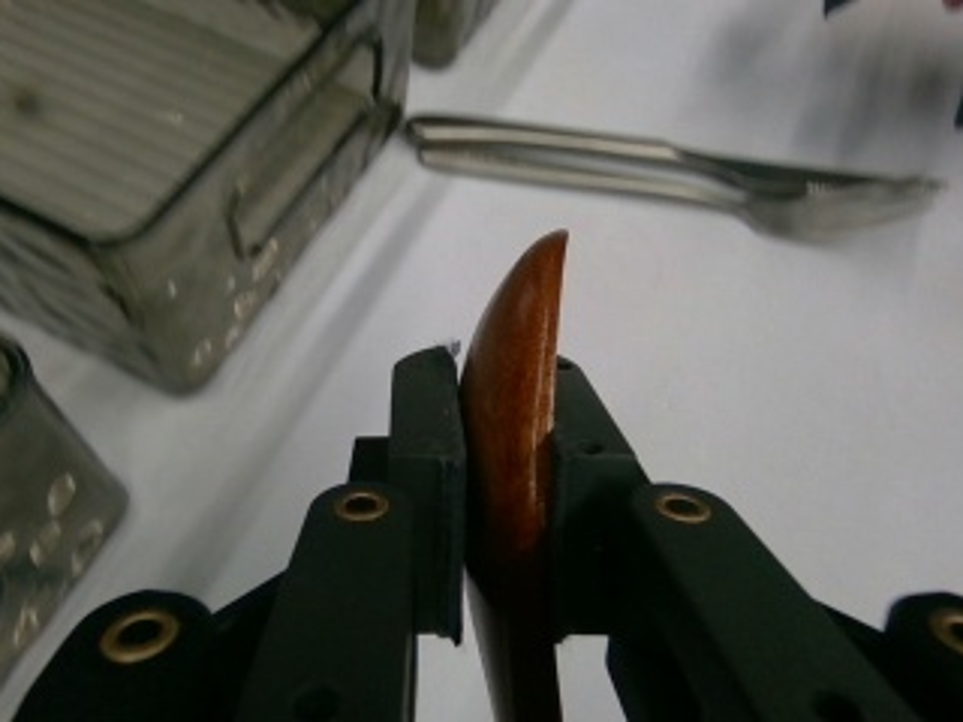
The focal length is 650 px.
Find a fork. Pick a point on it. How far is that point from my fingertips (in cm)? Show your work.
Where the fingertips would meet: at (483, 398), depth ≈ 11.2 cm
Fork: at (798, 203), depth ≈ 25.6 cm
Forward = object depth − fingertip depth = 25.6 − 11.2 = 14.4 cm
Right of the fingertips ≈ 13.9 cm
Down from the fingertips ≈ -6.9 cm
Total distance = √(forward² + right² + down²) = √(14.4² + 13.9² + (-6.9)²) = 21.2 cm
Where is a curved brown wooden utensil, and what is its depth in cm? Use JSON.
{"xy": [510, 368], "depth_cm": 8.3}
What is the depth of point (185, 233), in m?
0.152
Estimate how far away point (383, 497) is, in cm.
7.1
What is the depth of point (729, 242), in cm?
25.2
